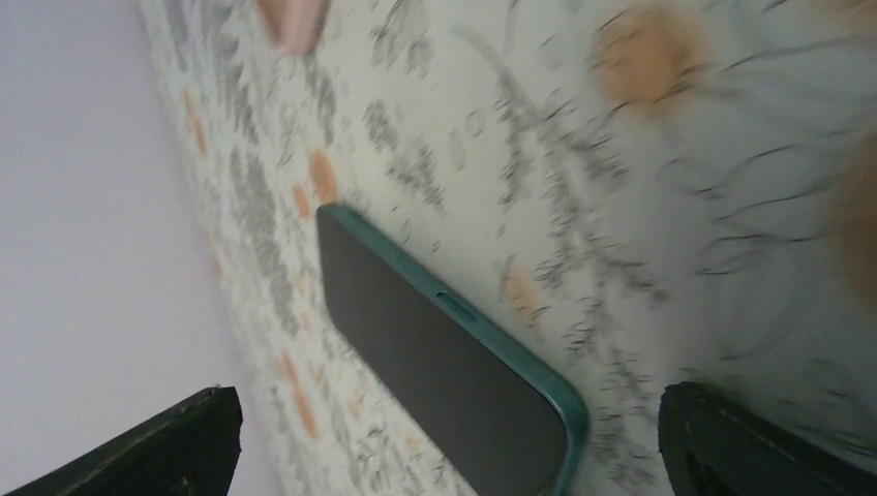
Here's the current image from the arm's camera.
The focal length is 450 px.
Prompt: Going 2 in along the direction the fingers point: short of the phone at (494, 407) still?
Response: no

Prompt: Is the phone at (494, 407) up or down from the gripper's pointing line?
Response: Move down.

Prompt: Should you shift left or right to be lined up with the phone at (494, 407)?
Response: Right, as far as I can tell.

